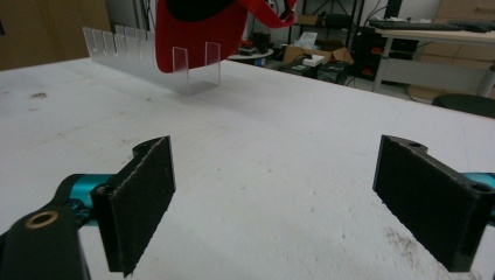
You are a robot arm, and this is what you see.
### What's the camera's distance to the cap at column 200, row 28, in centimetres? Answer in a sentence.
In camera coordinates, the cap at column 200, row 28 has a depth of 34.5 cm.

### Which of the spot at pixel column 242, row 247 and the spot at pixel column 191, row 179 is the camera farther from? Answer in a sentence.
As for the spot at pixel column 242, row 247 and the spot at pixel column 191, row 179, the farther away is the spot at pixel column 191, row 179.

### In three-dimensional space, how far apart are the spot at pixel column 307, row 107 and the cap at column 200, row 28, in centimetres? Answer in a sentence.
A straight line from the spot at pixel column 307, row 107 to the cap at column 200, row 28 would be 18.2 cm long.

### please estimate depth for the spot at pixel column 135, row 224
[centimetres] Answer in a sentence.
The z-distance from the camera to the spot at pixel column 135, row 224 is 7.2 cm.

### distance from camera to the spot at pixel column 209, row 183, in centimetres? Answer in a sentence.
The range from the camera to the spot at pixel column 209, row 183 is 20.6 cm.

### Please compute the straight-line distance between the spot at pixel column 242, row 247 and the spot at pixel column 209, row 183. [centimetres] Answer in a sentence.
The estimated distance from the spot at pixel column 209, row 183 to the spot at pixel column 242, row 247 is 6.6 cm.

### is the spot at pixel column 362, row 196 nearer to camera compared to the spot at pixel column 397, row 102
yes

